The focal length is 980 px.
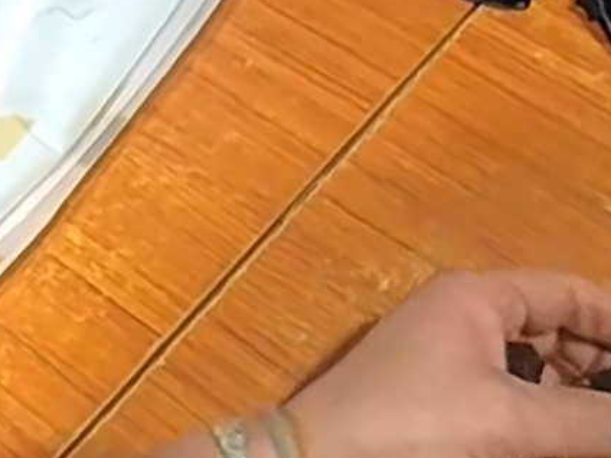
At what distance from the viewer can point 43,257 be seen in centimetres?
44.5

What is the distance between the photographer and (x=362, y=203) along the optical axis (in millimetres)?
458

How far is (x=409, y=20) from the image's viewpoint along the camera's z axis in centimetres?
51.9

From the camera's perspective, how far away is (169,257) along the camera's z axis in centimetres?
44.8

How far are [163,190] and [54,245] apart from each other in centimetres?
5.7

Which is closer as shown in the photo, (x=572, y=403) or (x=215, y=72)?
(x=572, y=403)

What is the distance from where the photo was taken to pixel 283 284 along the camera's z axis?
1.436ft

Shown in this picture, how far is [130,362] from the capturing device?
42.1 cm

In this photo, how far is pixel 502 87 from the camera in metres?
0.497

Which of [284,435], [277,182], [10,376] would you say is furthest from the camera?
[277,182]

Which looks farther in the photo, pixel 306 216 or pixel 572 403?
pixel 306 216

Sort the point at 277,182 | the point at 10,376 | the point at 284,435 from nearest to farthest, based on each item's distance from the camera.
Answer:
the point at 284,435 < the point at 10,376 < the point at 277,182

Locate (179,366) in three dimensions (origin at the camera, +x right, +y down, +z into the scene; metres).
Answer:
(-0.054, 0.059, 0.418)

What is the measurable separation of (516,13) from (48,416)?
314mm

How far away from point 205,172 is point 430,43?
0.139 m

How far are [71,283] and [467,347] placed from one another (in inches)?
7.99

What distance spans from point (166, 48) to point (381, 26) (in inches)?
4.48

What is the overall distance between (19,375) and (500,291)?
211mm

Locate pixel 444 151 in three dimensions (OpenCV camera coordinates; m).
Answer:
(0.068, -0.038, 0.477)

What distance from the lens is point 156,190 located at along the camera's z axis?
464 mm

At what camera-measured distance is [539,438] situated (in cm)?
30.0

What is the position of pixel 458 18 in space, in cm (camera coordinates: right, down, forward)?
(8.1, -11.2, 51.8)
